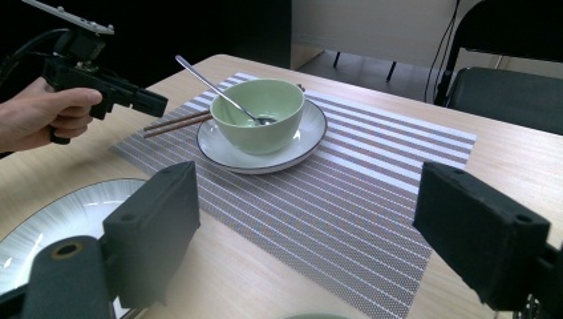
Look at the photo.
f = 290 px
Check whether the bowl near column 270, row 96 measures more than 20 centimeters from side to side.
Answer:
Nope
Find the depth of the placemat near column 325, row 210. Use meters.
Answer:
Estimated at 0.321 meters.
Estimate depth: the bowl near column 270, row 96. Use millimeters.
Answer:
Somewhere near 420 millimeters.
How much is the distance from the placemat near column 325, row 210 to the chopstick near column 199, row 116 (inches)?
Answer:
About 9.2 inches apart.
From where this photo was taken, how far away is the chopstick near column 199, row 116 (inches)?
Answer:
Estimated at 16.8 inches.
